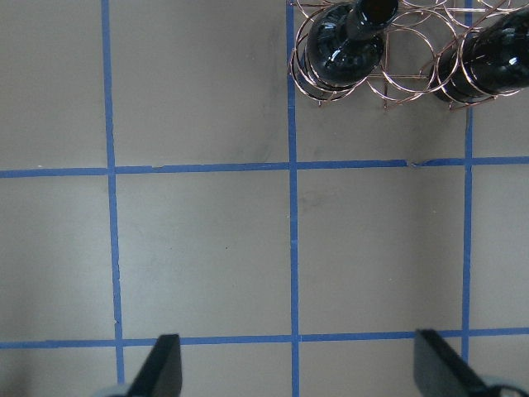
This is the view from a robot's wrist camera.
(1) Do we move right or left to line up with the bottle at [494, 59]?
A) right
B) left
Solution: A
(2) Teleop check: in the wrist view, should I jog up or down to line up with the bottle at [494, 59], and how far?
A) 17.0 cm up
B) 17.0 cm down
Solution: A
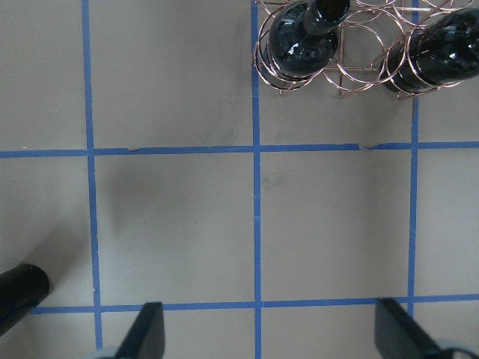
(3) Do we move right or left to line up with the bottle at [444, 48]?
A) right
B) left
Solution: A
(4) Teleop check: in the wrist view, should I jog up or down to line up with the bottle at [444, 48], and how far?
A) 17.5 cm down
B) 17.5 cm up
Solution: B
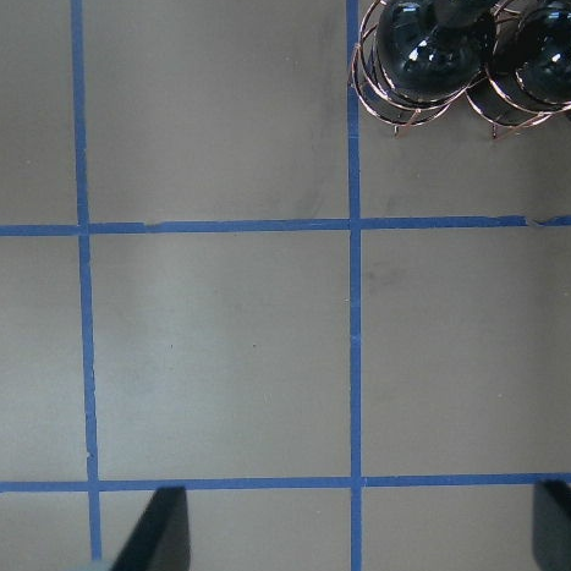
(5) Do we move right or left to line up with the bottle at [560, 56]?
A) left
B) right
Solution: B
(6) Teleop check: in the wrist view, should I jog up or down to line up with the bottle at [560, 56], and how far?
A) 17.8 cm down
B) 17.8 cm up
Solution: B
